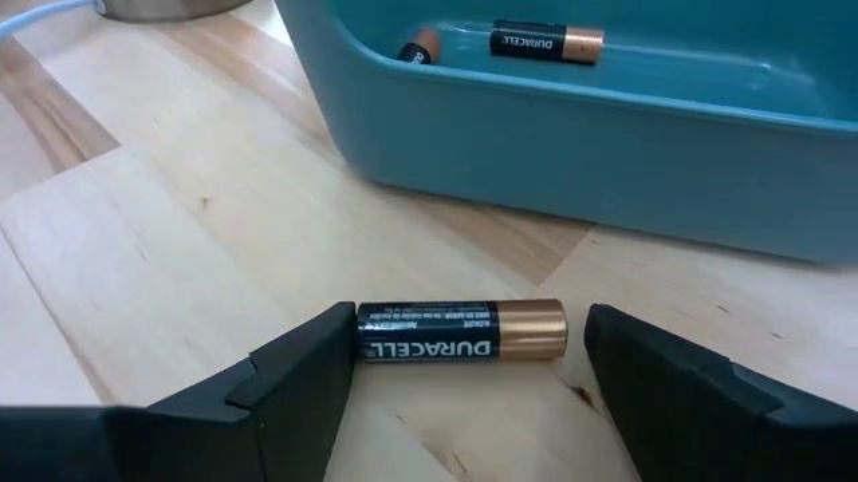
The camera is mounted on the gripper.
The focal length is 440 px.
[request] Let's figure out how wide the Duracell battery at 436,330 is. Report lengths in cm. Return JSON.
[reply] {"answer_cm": 1.3}
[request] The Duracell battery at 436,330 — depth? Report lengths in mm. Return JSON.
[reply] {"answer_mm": 97}
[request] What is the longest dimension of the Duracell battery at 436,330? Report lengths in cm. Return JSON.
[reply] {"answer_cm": 4.7}
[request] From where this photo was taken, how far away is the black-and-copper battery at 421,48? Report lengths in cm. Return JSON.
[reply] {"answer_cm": 16.4}
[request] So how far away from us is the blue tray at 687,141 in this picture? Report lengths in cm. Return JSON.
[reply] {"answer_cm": 9.5}
